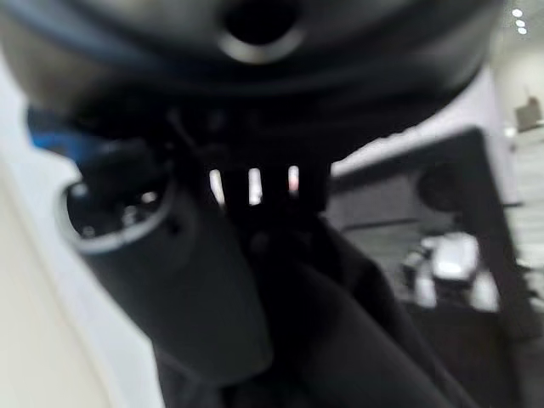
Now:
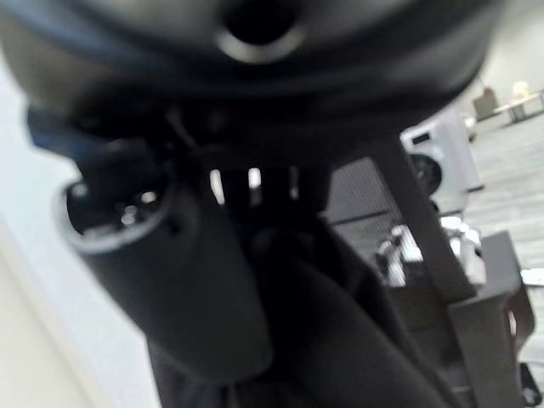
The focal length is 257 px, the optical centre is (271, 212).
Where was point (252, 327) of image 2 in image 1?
on the gripper
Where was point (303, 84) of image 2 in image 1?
on the gripper
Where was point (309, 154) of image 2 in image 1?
on the gripper
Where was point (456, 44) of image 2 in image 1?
on the gripper
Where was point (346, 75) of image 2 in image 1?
on the gripper
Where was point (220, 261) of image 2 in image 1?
on the gripper
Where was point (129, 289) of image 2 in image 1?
on the gripper
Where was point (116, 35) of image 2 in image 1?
on the gripper
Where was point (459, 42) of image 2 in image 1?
on the gripper
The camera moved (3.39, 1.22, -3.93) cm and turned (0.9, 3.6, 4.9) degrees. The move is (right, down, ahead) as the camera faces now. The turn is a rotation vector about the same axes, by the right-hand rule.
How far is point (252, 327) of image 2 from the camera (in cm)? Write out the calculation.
Same point in image 1: it moves with the camera, so can't triangulate
Depth by eye ~ 8.1 cm
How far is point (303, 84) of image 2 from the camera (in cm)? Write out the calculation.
Same point in image 1: it moves with the camera, so can't triangulate
Depth by eye ~ 5.4 cm
